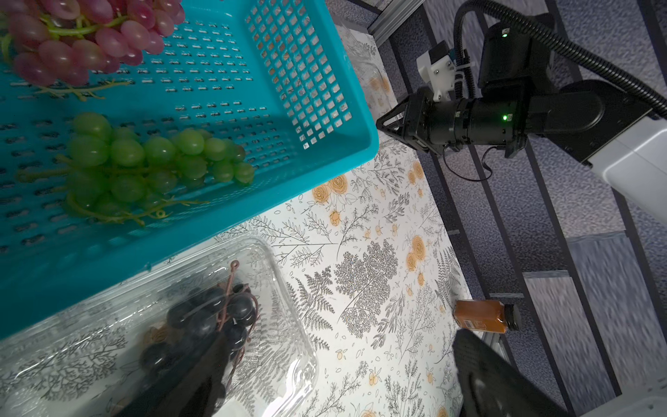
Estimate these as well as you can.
- Would a move to the left bring the gripper in line with the teal basket near x=251, y=75? Reply YES or NO.
- YES.
- Up or down, and how much, to bring the fingers in line with the teal basket near x=251, y=75 in the wrist camera picture? Roughly is fine.
- Up: 9 cm.
- By how much should the gripper move forward to bring its tips level with the teal basket near x=251, y=75? Roughly is fine.
- 27 cm.
